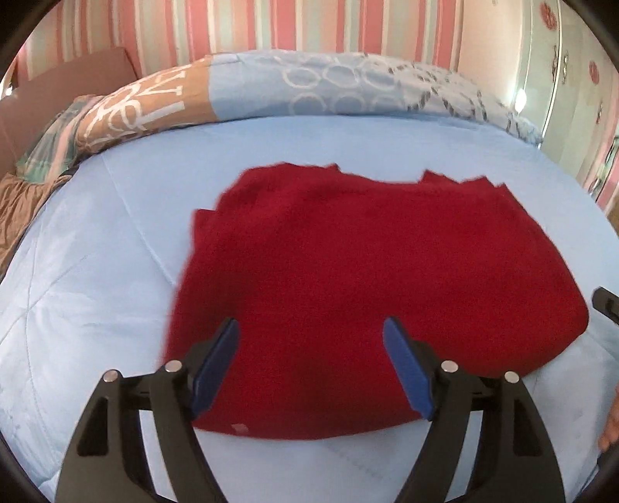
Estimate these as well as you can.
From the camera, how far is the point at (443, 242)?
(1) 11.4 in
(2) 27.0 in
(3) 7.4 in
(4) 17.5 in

3

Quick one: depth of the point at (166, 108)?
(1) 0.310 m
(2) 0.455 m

2

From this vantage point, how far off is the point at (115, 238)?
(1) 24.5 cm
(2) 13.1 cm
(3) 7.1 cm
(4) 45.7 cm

1

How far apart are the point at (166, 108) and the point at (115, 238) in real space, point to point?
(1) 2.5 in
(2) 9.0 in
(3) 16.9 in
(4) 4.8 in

3

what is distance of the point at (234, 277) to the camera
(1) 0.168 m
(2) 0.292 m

1

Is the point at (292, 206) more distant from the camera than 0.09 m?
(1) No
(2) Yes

2

